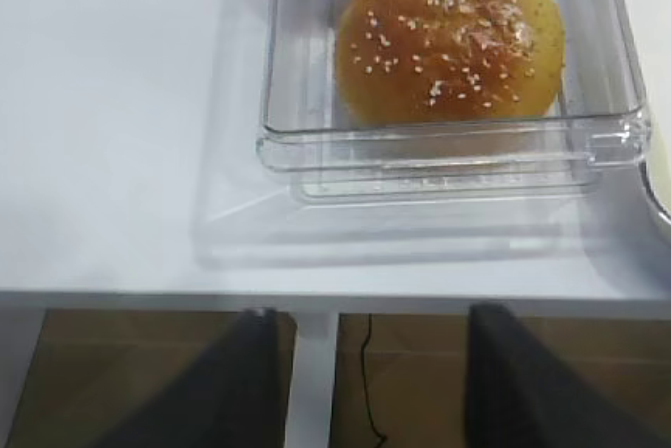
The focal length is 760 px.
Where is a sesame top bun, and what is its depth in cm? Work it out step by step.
Pixel: (451, 37)
Edge pixels: (337, 38), (563, 32)
Size in the image = √((563 - 337)² + (38 - 32)²) = 226 px
True size ≈ 9.0 cm
Distance = focal length · true size / size in the image = 760 · 9.0 / 226 = 30.3 cm
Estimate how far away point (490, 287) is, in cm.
28.5
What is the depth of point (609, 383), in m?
1.150
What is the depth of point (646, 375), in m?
1.148
